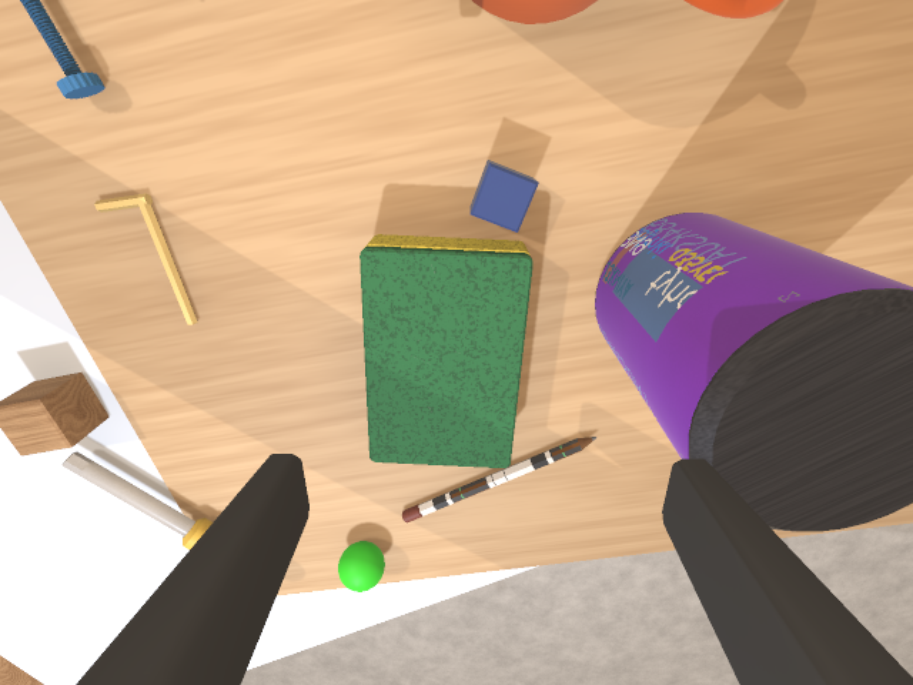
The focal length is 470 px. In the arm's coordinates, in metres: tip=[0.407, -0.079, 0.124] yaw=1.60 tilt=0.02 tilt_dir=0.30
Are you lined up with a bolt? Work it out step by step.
Bolt: at (57, 44)
Spot straight below the gripper: (476, 311)
Offset right in the picture ~ -0.156 m
Offset up in the picture ~ 0.097 m
Picture right, in the arm's axes = (cos(yaw), sin(yaw)) = (cos(1.60), sin(1.60)) = (-0.029, 1.000)
Picture up, in the arm's axes = (-sin(yaw), cos(yaw)) = (-1.000, -0.029)
Move = offset right * picture right + offset up * picture up = -0.156 * (-0.029, 1.000) + 0.097 * (-1.000, -0.029) = (-0.092, -0.159) m
New position = tip + move = (0.407, -0.079) + (-0.092, -0.159) = (0.315, -0.238) m
Distance to move = sqrt((-0.092)**2 + (-0.159)**2) = 0.184 m
Lined up (within 0.02 m)? 0.184 >= 0.02, so no
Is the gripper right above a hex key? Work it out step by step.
Hex key: at (159, 241)
Spot straight below the gripper: (476, 311)
Offset right in the picture ~ -0.141 m
Offset up in the picture ~ 0.023 m
Picture right, in the arm's axes = (cos(yaw), sin(yaw)) = (cos(1.60), sin(1.60)) = (-0.029, 1.000)
Picture up, in the arm's axes = (-sin(yaw), cos(yaw)) = (-1.000, -0.029)
Move = offset right * picture right + offset up * picture up = -0.141 * (-0.029, 1.000) + 0.023 * (-1.000, -0.029) = (-0.019, -0.142) m
New position = tip + move = (0.407, -0.079) + (-0.019, -0.142) = (0.388, -0.221) m
Distance to move = sqrt((-0.019)**2 + (-0.142)**2) = 0.143 m
Lined up (within 0.02 m)? 0.143 >= 0.02, so no
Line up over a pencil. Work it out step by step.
Pencil: at (497, 478)
Spot straight below the gripper: (476, 311)
Offset right in the picture ~ 0.013 m
Offset up in the picture ~ -0.107 m
Picture right, in the arm's axes = (cos(yaw), sin(yaw)) = (cos(1.60), sin(1.60)) = (-0.029, 1.000)
Picture up, in the arm's axes = (-sin(yaw), cos(yaw)) = (-1.000, -0.029)
Move = offset right * picture right + offset up * picture up = 0.013 * (-0.029, 1.000) + (-0.107) * (-1.000, -0.029) = (0.107, 0.016) m
New position = tip + move = (0.407, -0.079) + (0.107, 0.016) = (0.514, -0.063) m
Distance to move = sqrt(0.107**2 + 0.016**2) = 0.108 m
Lined up already (within 0.02 m)? 0.108 >= 0.02, so no
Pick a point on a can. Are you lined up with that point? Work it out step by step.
Can: at (769, 366)
Spot straight below the gripper: (476, 311)
Offset right in the picture ~ 0.067 m
Offset up in the picture ~ 0.018 m, ignoring height (the point only appears below the landing spot because of the viewpoint)
Picture right, in the arm's axes = (cos(yaw), sin(yaw)) = (cos(1.60), sin(1.60)) = (-0.029, 1.000)
Picture up, in the arm's axes = (-sin(yaw), cos(yaw)) = (-1.000, -0.029)
Move = offset right * picture right + offset up * picture up = 0.067 * (-0.029, 1.000) + 0.018 * (-1.000, -0.029) = (-0.020, 0.066) m
New position = tip + move = (0.407, -0.079) + (-0.020, 0.066) = (0.387, -0.013) m
Distance to move = sqrt((-0.020)**2 + 0.066**2) = 0.069 m
Lined up (within 0.02 m)? 0.069 >= 0.02, so no
